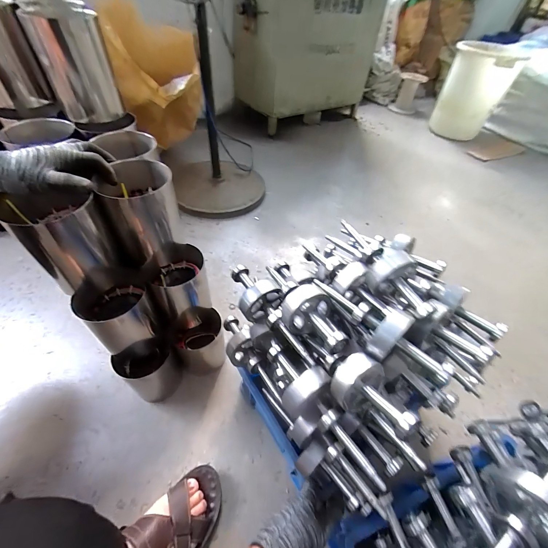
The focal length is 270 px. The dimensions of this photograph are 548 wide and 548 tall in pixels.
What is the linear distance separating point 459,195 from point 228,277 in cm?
123.7

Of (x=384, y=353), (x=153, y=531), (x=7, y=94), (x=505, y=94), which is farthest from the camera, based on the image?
(x=505, y=94)

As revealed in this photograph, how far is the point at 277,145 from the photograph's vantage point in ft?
5.323

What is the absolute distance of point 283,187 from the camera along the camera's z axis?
53.91 inches

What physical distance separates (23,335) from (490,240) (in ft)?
5.692

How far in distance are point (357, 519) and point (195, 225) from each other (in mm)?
999

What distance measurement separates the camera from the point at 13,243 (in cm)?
93.6

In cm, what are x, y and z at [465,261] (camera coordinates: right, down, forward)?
(79.2, -5.3, 111.5)

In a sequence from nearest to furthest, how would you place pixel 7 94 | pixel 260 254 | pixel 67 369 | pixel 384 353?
pixel 384 353
pixel 7 94
pixel 67 369
pixel 260 254

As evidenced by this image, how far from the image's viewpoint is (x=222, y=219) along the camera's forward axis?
112.9 centimetres

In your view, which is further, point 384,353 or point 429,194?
point 429,194

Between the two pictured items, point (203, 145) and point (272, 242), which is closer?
point (272, 242)

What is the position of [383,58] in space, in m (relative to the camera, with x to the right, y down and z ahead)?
(0.803, -1.580, 1.974)

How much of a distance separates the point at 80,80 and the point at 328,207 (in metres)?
0.951

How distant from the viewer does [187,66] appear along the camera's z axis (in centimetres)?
103.4

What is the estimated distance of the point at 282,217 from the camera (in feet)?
3.961

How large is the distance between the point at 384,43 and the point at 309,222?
6.013 ft

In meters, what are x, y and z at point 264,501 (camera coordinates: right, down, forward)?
(-0.019, 0.471, 0.559)

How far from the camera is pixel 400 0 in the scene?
1777mm

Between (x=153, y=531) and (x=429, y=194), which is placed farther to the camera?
(x=429, y=194)

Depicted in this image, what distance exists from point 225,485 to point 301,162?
1.428 meters

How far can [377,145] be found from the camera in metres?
1.643

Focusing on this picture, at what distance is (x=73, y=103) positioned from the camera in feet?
1.864
